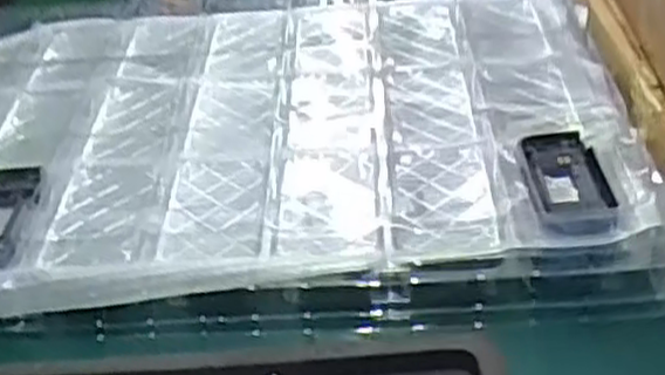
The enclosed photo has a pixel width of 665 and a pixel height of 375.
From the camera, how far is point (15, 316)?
426 millimetres

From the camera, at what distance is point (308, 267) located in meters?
0.419

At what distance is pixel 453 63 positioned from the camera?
58.1 cm

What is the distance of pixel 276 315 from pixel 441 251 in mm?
83

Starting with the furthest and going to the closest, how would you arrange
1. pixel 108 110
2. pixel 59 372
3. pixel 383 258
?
1. pixel 108 110
2. pixel 383 258
3. pixel 59 372

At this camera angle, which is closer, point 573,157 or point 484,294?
point 484,294

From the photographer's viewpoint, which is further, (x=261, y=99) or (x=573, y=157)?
(x=261, y=99)

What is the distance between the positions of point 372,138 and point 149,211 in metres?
0.128

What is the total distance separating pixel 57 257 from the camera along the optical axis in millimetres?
422

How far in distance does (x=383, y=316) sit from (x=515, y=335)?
6.2cm

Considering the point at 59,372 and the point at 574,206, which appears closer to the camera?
the point at 59,372

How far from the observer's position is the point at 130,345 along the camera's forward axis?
17.05 inches

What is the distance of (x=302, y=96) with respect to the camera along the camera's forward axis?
544 millimetres

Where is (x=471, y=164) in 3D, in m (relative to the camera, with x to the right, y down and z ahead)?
(0.075, -0.012, 0.491)

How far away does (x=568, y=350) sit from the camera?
0.420 m

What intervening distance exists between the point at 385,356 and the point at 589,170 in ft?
0.535

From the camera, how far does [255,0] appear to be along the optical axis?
0.794m

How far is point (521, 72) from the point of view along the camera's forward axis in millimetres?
564

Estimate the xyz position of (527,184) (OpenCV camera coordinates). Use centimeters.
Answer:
(9.9, -0.1, 46.4)

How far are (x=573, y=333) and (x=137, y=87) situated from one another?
0.294m

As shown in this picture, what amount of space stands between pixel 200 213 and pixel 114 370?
0.102m

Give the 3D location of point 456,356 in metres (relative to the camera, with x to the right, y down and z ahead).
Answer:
(0.053, 0.072, 0.388)

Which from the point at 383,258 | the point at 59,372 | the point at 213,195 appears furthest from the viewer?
the point at 213,195
